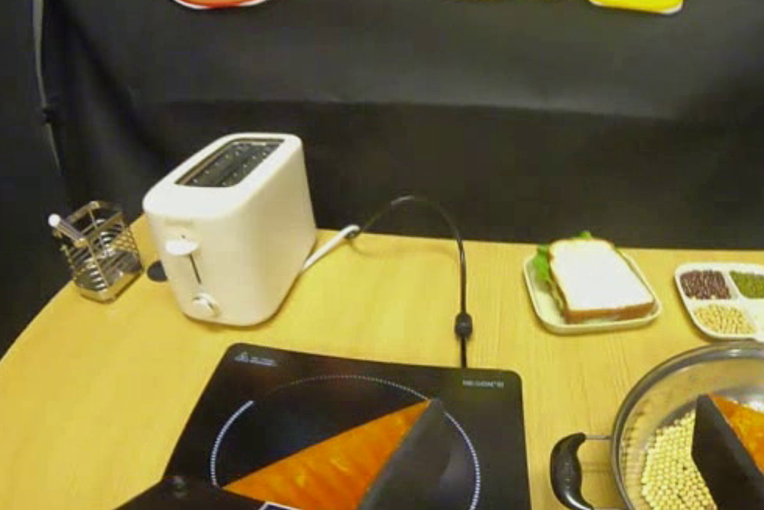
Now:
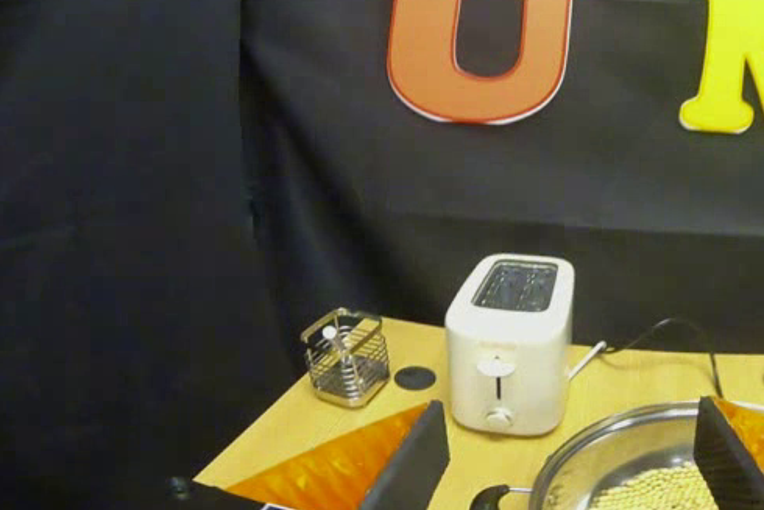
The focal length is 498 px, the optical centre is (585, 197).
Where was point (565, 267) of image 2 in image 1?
[292, 142]
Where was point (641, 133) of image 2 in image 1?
[395, 3]
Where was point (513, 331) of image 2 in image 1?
[200, 206]
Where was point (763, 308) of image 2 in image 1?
[536, 194]
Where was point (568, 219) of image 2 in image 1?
[317, 95]
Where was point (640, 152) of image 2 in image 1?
[394, 23]
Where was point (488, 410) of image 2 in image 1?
[194, 296]
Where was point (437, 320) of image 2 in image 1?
hidden
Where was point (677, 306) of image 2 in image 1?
[440, 190]
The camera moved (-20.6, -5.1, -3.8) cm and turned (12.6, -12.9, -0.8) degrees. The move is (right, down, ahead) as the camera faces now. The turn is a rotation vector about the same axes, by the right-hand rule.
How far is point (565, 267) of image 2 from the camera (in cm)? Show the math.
Same point in image 1: (292, 142)
Lens distortion: too large to triangulate
Depth ≈ 62.0 cm
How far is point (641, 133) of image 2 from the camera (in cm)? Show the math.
Same point in image 1: (395, 3)
Lens distortion: too large to triangulate
Depth ≈ 74.9 cm
